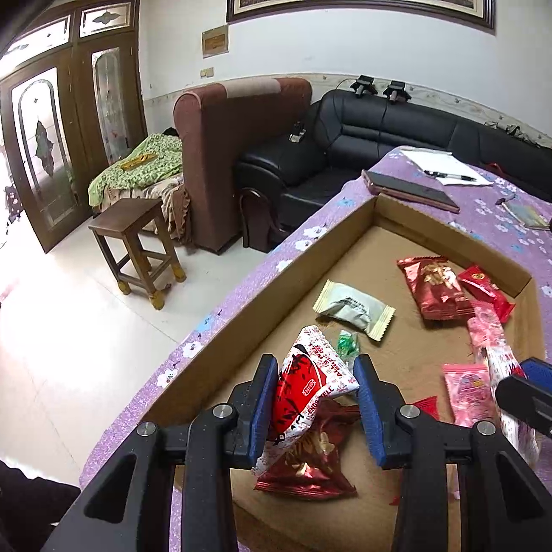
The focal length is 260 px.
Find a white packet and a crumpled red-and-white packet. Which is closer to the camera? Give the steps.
White packet: at (353, 308), depth ≈ 18.1 cm
Crumpled red-and-white packet: at (305, 382), depth ≈ 10.5 cm
Compare the depths: 10.5 < 18.1
Closer: crumpled red-and-white packet
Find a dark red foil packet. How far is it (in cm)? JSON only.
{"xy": [314, 463], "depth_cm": 10.7}
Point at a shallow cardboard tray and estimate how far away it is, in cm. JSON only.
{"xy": [290, 291], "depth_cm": 18.9}
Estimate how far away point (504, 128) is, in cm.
103.9
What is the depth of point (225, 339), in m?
0.14
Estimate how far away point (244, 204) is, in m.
1.30
